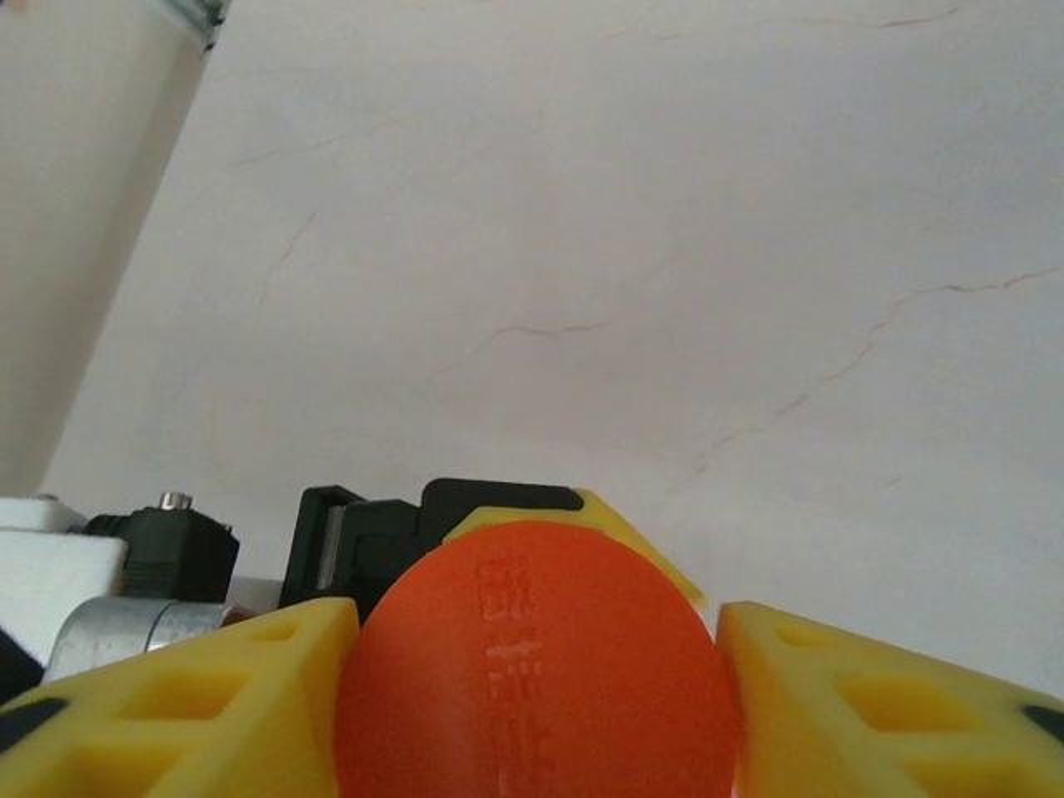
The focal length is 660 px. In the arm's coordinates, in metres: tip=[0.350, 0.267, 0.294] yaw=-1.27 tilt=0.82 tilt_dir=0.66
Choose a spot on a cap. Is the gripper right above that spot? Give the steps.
Cap: pixel (499, 715)
Where the gripper would land: (538, 632)
Offset right in the image ≈ 0.000 m
Offset up in the image ≈ -0.009 m
Image right, in the arm's axes = (cos(yaw), sin(yaw)) = (cos(-1.27), sin(-1.27)) = (0.296, -0.955)
Image up, in the arm's axes = (-sin(yaw), cos(yaw)) = (0.955, 0.296)
Move = offset right × image right + offset up × image up = 0.000 × (0.296, -0.955) + (-0.009) × (0.955, 0.296) = (-0.009, -0.003) m
Target = tip + move = (0.350, 0.267) + (-0.009, -0.003) = (0.341, 0.264) m
Length of the move = √((-0.009)² + (-0.003)²) = 0.009 m
Lined up (within 0.02 m)? 0.009 < 0.02, so yes
